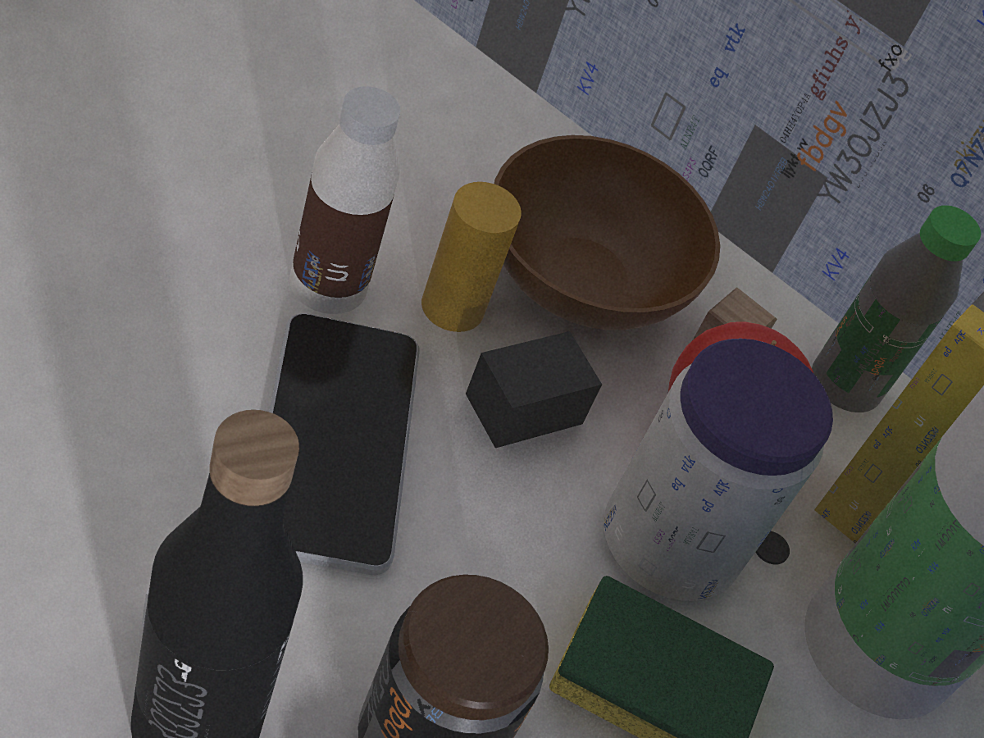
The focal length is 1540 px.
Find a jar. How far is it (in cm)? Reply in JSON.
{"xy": [458, 664], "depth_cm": 65.4}
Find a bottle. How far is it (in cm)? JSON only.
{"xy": [896, 311], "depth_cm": 87.5}
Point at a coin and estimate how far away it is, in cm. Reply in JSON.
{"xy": [773, 549], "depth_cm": 86.2}
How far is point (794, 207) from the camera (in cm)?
130.8
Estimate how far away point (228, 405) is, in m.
0.83
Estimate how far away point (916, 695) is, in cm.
79.4
